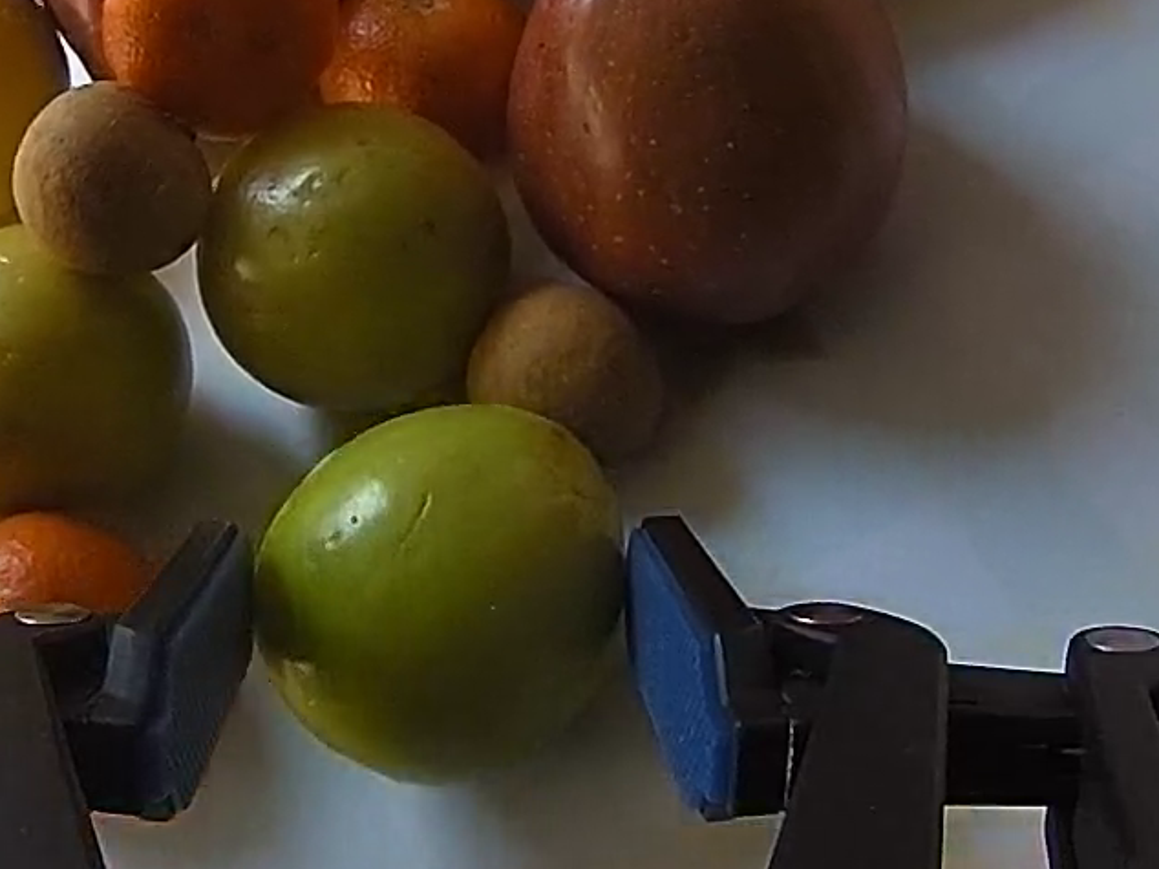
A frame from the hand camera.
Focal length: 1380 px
To guard the green fruit near [355, 255] against a sideways collision with the small brown fruit near [558, 355], on which side of the green fruit near [355, 255] should a bumper go, left or right?
A: right
B: left
A
To start with the leftmost of the two items in the image, which should the arm pick up, the small brown fruit near [558, 355] or the green fruit near [355, 255]?
A: the green fruit
B: the small brown fruit
A
